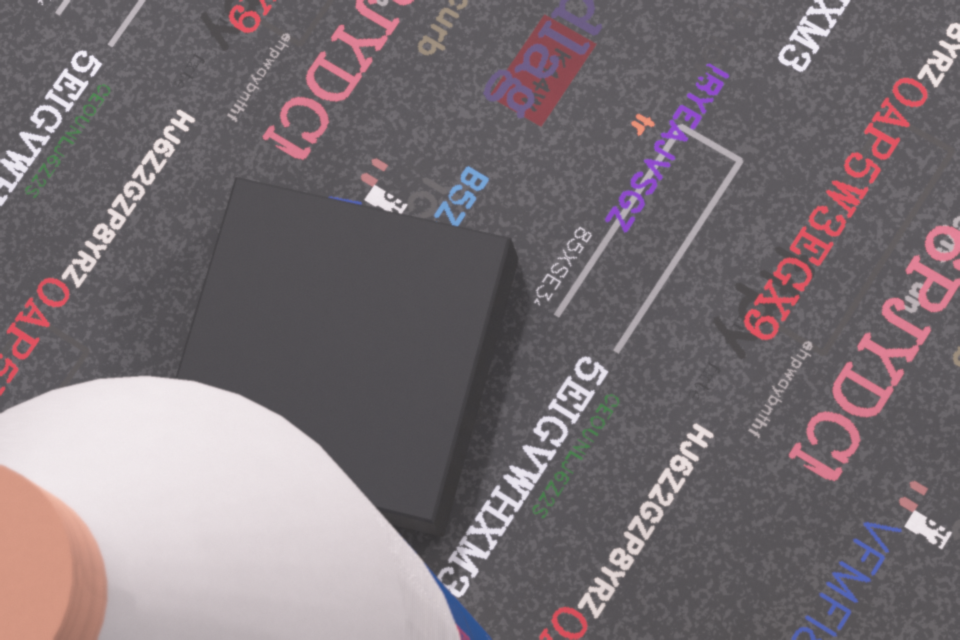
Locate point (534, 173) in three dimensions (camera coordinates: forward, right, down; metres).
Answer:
(0.620, 0.014, -0.038)

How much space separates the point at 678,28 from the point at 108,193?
0.158 metres

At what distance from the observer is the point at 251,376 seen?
0.593 meters

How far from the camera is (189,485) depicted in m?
0.334

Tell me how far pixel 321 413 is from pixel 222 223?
2.25 inches

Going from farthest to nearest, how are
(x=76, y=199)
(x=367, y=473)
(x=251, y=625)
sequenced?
1. (x=76, y=199)
2. (x=367, y=473)
3. (x=251, y=625)

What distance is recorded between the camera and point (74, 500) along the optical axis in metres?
0.314

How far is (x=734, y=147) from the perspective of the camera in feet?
2.018

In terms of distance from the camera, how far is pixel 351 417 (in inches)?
23.10

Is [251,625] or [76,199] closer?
[251,625]

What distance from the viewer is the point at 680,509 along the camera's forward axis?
1.943ft

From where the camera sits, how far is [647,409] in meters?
0.600

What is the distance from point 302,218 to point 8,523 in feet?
1.046

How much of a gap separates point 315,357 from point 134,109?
9.6 centimetres

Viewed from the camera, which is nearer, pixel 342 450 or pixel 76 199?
pixel 342 450

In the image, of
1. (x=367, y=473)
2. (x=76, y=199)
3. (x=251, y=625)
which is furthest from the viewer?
(x=76, y=199)

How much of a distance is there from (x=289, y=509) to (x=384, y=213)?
0.849ft

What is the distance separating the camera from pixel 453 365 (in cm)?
58.7

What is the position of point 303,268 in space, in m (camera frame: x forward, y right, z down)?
(0.598, -0.045, -0.013)

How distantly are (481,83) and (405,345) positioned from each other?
0.081 m

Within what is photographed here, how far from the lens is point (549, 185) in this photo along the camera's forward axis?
0.618 metres

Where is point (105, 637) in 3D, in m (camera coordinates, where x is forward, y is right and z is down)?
(0.301, -0.048, 0.040)

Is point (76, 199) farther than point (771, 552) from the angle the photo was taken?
Yes
